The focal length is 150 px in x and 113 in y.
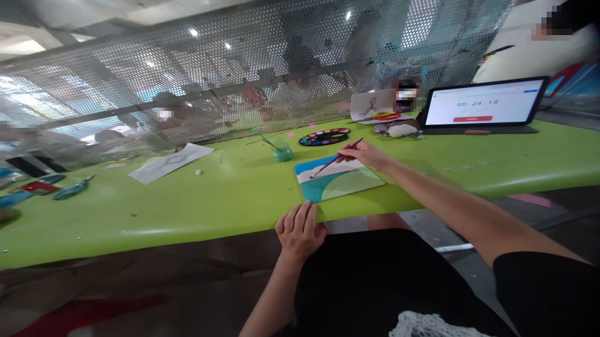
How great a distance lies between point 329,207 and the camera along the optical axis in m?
0.30

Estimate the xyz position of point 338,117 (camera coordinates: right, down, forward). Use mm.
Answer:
(173, -351, 762)

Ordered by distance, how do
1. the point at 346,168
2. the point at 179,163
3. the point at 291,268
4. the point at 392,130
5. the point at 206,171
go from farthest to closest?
the point at 179,163
the point at 206,171
the point at 392,130
the point at 346,168
the point at 291,268

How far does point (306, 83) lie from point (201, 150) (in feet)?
3.52

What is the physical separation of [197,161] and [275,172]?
0.41 m

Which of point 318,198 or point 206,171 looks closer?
point 318,198

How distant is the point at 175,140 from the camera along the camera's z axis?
0.88m

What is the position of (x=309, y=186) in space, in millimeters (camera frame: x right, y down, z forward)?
(10, 61, 355)

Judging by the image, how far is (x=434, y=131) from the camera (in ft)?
1.56

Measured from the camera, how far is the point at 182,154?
2.318ft

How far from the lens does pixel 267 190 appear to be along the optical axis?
14.94 inches

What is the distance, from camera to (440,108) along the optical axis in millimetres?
464

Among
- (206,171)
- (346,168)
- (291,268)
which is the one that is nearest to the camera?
(291,268)

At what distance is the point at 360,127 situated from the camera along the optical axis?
1.991ft

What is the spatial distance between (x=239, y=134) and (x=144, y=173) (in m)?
0.46

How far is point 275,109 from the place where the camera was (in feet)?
3.37

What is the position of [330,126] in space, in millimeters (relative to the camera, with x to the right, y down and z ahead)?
(115, -250, 670)

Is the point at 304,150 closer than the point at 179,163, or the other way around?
the point at 304,150

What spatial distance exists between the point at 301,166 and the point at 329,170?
0.306 ft

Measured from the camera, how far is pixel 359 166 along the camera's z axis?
1.273 ft

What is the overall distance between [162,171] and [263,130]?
1.623 feet

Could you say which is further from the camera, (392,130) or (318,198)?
(392,130)

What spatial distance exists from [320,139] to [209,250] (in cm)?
101.6
